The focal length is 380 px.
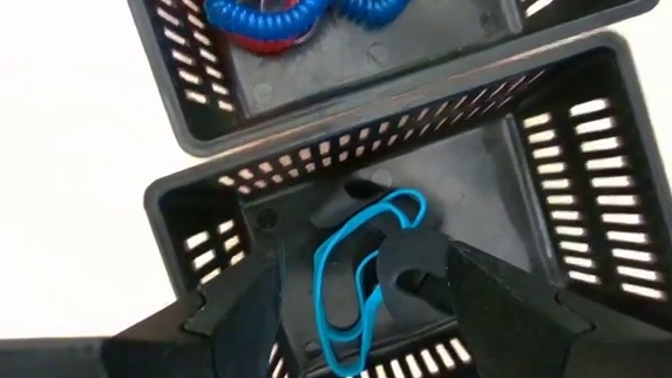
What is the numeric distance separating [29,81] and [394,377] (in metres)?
0.198

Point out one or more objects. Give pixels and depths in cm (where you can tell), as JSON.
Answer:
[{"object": "black slotted basket", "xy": [548, 160], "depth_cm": 15.7}, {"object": "small black clip", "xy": [412, 265], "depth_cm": 14.2}, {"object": "blue rubber band", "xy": [353, 282]}]

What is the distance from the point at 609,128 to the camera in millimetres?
128

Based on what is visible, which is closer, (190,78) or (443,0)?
(190,78)

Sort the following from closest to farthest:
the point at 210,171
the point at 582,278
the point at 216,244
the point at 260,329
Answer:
the point at 260,329 < the point at 210,171 < the point at 216,244 < the point at 582,278

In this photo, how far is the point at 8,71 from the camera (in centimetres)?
16.0

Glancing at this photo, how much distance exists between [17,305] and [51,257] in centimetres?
2.6

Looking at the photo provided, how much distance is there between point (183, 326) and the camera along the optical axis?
59 mm

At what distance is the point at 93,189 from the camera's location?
0.164 m

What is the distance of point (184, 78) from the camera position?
0.121m

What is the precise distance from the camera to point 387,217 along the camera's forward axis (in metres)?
0.157

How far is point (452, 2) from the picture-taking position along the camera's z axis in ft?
0.548

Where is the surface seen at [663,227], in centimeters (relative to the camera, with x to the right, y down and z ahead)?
(10.5, 1.2, 12.2)

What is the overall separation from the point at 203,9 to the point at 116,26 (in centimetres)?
4.1

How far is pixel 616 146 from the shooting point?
12.8cm

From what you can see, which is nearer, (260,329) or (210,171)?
(260,329)

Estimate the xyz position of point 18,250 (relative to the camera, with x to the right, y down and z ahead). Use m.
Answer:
(-0.138, 0.027, 0.163)

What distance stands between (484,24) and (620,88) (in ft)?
0.221
